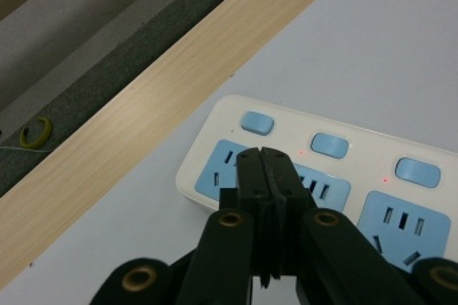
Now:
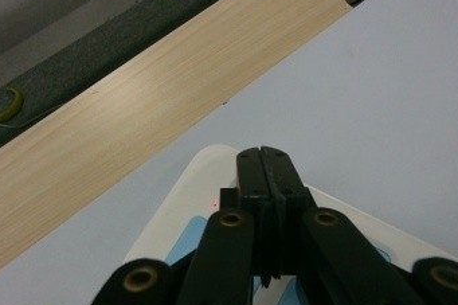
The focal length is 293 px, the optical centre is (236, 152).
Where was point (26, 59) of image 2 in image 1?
[50, 90]
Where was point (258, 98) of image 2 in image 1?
[256, 68]
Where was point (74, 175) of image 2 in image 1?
[127, 147]
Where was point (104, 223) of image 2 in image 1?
[156, 168]
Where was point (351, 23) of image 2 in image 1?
[320, 5]
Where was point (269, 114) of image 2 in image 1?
[265, 78]
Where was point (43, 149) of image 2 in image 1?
[100, 133]
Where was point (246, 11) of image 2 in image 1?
[241, 9]
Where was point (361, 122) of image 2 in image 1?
[332, 73]
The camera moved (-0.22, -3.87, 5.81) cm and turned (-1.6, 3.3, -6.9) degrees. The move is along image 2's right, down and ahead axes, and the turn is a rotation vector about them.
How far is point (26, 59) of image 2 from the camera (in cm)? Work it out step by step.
Match in image 1: (50, 90)
Lens distortion: small
Corrected for the turn = (50, 90) rotated by (1.6, -3.3, 6.9) degrees = (34, 55)
Parallax in x = 34 - 26 = 8 px, too small to triangulate
Estimated depth ~ 128.0 cm
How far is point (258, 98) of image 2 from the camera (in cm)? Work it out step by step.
Match in image 1: (256, 68)
Lens distortion: small
Corrected for the turn = (256, 68) rotated by (1.6, -3.3, 6.9) degrees = (250, 61)
Parallax in y = 61 - 98 = -37 px
Pixels from centre = 61 - 152 = -91 px
Depth = (focal length * move down - pixels from centre * move ahead) / parallax = (293 * (-3.87) - (-91) * 5.81) / (-37) = (-1133.91 - (-528.71)) / (-37) = -605.2 / (-37) = 16.4 cm
